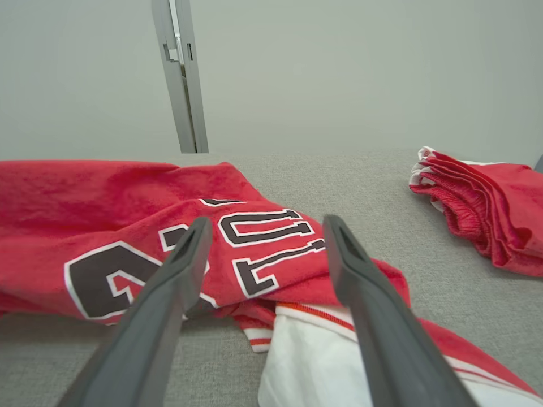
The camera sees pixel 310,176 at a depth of 37 cm.
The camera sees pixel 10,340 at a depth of 18 cm.
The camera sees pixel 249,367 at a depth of 17 cm.
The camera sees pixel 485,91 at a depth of 70 cm.
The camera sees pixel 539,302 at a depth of 22 cm.
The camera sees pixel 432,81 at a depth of 68 cm.
